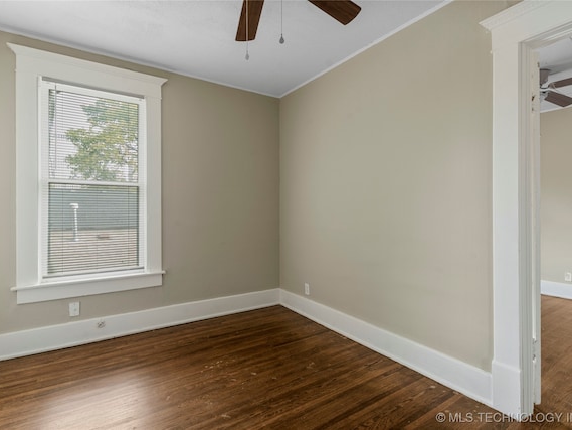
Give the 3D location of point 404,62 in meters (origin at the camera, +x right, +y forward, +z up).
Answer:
(0.96, 2.49, 1.22)

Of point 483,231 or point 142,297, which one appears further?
point 142,297

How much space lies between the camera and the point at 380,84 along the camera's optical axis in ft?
8.84

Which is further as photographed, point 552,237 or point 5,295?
point 552,237

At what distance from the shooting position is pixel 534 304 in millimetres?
1890

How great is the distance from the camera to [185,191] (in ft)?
11.4

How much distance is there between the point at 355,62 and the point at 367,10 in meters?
0.68

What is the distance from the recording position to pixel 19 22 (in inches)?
101

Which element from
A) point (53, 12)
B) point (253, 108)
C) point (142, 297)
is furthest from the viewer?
point (253, 108)

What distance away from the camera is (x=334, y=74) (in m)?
3.22

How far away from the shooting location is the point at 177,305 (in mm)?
3432

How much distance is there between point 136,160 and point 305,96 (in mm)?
1985

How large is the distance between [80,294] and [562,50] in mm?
4976

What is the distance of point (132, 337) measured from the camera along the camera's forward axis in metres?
3.10

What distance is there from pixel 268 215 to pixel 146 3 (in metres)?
2.45

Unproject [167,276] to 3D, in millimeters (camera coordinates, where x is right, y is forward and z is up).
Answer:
(-1257, 3383, -653)

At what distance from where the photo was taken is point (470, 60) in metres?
2.04

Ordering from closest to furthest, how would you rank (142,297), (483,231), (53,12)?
(483,231), (53,12), (142,297)

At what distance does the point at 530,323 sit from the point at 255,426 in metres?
1.72

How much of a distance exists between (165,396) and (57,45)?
121 inches

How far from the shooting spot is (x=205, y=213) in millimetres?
3595

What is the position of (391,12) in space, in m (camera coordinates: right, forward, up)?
(0.79, 2.30, 1.50)

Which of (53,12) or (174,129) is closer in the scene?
(53,12)
